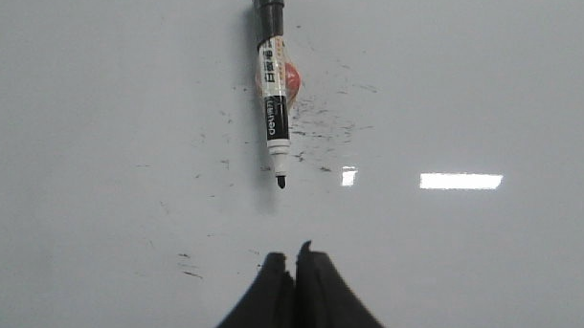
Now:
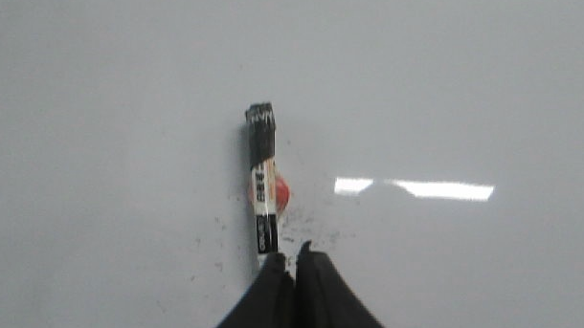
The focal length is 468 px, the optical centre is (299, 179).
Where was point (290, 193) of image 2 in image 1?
[301, 82]
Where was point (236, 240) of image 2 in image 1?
[244, 134]
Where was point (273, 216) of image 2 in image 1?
[283, 98]
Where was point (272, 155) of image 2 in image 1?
[281, 33]
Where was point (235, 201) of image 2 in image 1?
[241, 92]
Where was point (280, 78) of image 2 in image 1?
out of view
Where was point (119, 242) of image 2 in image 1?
[116, 138]
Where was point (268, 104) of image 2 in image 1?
out of view
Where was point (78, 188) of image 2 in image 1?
[70, 81]
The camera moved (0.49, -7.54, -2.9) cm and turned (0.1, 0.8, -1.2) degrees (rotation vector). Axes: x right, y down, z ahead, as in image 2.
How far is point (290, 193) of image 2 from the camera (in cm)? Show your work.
Match in image 1: (301, 82)
Lens distortion: small
Without the rotation = (301, 82) rotated by (-0.1, -0.8, 1.2) degrees = (296, 83)
Shift in y = 83 - 193 = -110 px
Pixels from centre = 83 - 179 = -96 px
Depth = (focal length · move down - pixels from centre · move ahead) / shift = (468 · (-7.54) - (-96) · (-2.9)) / (-110) = (-3528.72 - 278.4) / (-110) = -3807.12 / (-110) = 34.6 cm
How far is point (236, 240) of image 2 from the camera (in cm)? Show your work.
Match in image 1: (244, 134)
Lens distortion: small
Without the rotation = (244, 134) rotated by (-0.1, -0.8, 1.2) degrees = (238, 134)
Shift in y = 134 - 240 = -106 px
Pixels from centre = 134 - 179 = -45 px
Depth = (focal length · move down - pixels from centre · move ahead) / shift = (468 · (-7.54) - (-45) · (-2.9)) / (-106) = (-3528.72 - 130.5) / (-106) = -3659.22 / (-106) = 34.5 cm
